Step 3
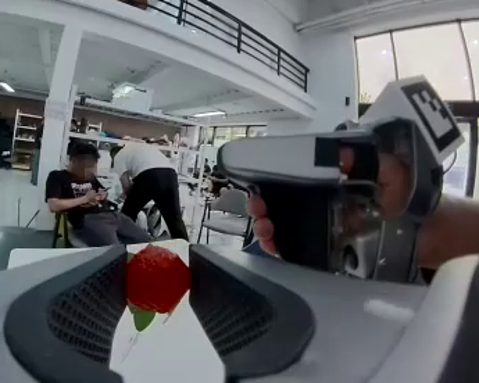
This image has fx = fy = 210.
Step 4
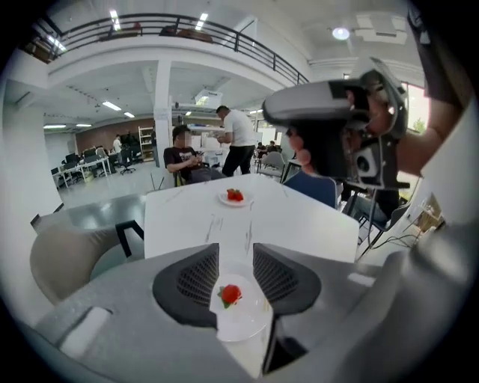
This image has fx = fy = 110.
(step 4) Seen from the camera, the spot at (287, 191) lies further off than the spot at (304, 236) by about 0.9 ft.
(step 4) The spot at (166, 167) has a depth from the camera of 3.6 ft.
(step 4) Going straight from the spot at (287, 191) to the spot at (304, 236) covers 1.0 ft.
